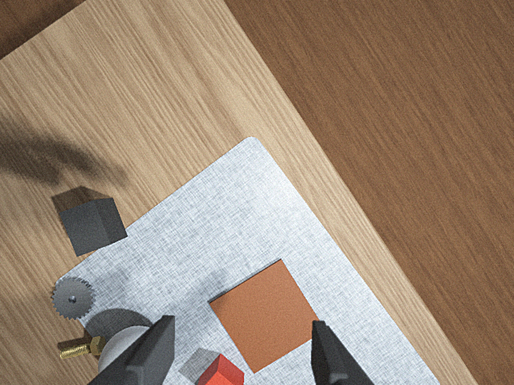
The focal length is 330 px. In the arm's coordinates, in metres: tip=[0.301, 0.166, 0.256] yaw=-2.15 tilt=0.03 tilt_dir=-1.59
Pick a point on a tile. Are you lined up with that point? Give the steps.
Tile: at (266, 315)
Spot straight below the gripper: (250, 240)
Error right in the image ≈ 0.020 m
Error up in the image ≈ -0.086 m
Image right, in the arm's axes = (cos(yaw), sin(yaw)) = (cos(-2.15), sin(-2.15)) = (-0.547, -0.837)
Image up, in the arm's axes = (-sin(yaw), cos(yaw)) = (0.837, -0.547)
Move = error right × image right + error up × image up = 0.020 × (-0.547, -0.837) + (-0.086) × (0.837, -0.547) = (-0.083, 0.030) m
New position = tip + move = (0.301, 0.166) + (-0.083, 0.030) = (0.218, 0.196) m
Length of the move = √((-0.083)² + 0.030²) = 0.088 m
Lined up (within 0.02 m)? 0.088 ≥ 0.02, so no
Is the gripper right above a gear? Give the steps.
Gear: at (67, 300)
Spot straight below the gripper: (250, 240)
Error right in the image ≈ -0.208 m
Error up in the image ≈ -0.074 m
Image right, in the arm's axes = (cos(yaw), sin(yaw)) = (cos(-2.15), sin(-2.15)) = (-0.547, -0.837)
Image up, in the arm's axes = (-sin(yaw), cos(yaw)) = (0.837, -0.547)
Move = error right × image right + error up × image up = -0.208 × (-0.547, -0.837) + (-0.074) × (0.837, -0.547) = (0.052, 0.215) m
New position = tip + move = (0.301, 0.166) + (0.052, 0.215) = (0.353, 0.381) m
Length of the move = √(0.052² + 0.215²) = 0.221 m
Lined up (within 0.02 m)? 0.221 ≥ 0.02, so no
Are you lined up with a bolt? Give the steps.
Bolt: at (84, 348)
Spot straight below the gripper: (250, 240)
Error right in the image ≈ -0.184 m
Error up in the image ≈ -0.126 m
Image right, in the arm's axes = (cos(yaw), sin(yaw)) = (cos(-2.15), sin(-2.15)) = (-0.547, -0.837)
Image up, in the arm's axes = (-sin(yaw), cos(yaw)) = (0.837, -0.547)
Move = error right × image right + error up × image up = -0.184 × (-0.547, -0.837) + (-0.126) × (0.837, -0.547) = (-0.005, 0.223) m
New position = tip + move = (0.301, 0.166) + (-0.005, 0.223) = (0.296, 0.389) m
Length of the move = √((-0.005)² + 0.223²) = 0.223 m
Lined up (within 0.02 m)? 0.223 ≥ 0.02, so no
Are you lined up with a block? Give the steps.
Block: at (222, 373)
Spot straight below the gripper: (250, 240)
Error right in the image ≈ -0.026 m
Error up in the image ≈ -0.139 m
Image right, in the arm's axes = (cos(yaw), sin(yaw)) = (cos(-2.15), sin(-2.15)) = (-0.547, -0.837)
Image up, in the arm's axes = (-sin(yaw), cos(yaw)) = (0.837, -0.547)
Move = error right × image right + error up × image up = -0.026 × (-0.547, -0.837) + (-0.139) × (0.837, -0.547) = (-0.102, 0.098) m
New position = tip + move = (0.301, 0.166) + (-0.102, 0.098) = (0.199, 0.264) m
Length of the move = √((-0.102)² + 0.098²) = 0.141 m
Lined up (within 0.02 m)? 0.141 ≥ 0.02, so no
